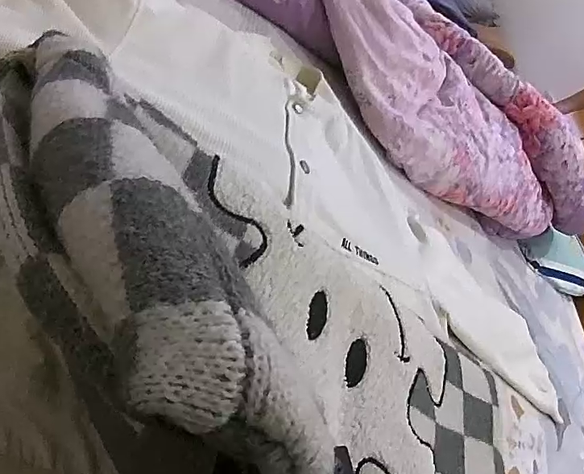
How far does the camera sit from the cream buttoned cardigan at (x=249, y=92)?
Answer: 54.9 cm
How far off is the surface at (x=553, y=243) from whoever took this picture?
Answer: 131.5 cm
How far off is the surface at (x=320, y=335) from whoever took this picture?
Answer: 33.5 cm
